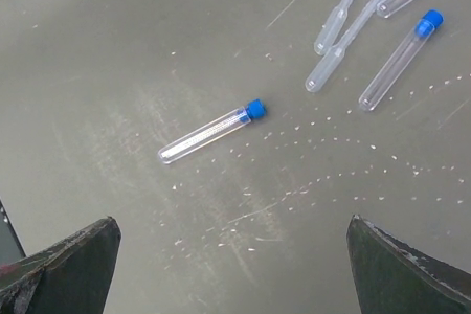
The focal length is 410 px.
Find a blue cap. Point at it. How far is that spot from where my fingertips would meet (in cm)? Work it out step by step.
Where the fingertips would meet: at (232, 229), depth ≈ 14.9 cm
Blue cap: at (429, 23), depth ≈ 28.6 cm
Forward = object depth − fingertip depth = 28.6 − 14.9 = 13.7 cm
Right of the fingertips ≈ 13.5 cm
Down from the fingertips ≈ -12.6 cm
Distance = √(forward² + right² + down²) = √(13.7² + 13.5² + (-12.6)²) = 23.0 cm
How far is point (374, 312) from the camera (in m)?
0.12
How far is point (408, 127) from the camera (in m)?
0.28
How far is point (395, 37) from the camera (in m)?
0.30
